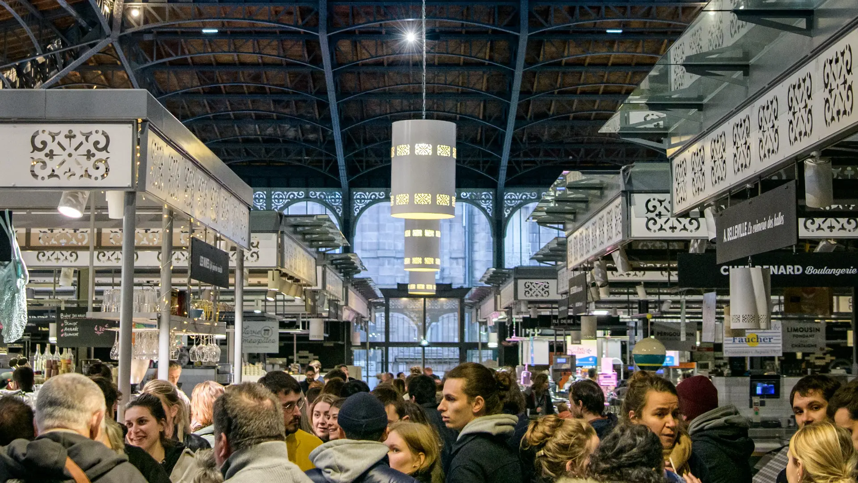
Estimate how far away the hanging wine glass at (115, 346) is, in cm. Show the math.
Edges: (115, 332), (115, 360)
Actual size ≈ 24.1 cm
Size in the image = 360 - 332 = 28 px
Focal length ≈ 1000 px
Distance from the camera = focal length · actual size / size in the image = 1000 · 24.1 / 28 = 860.7 cm
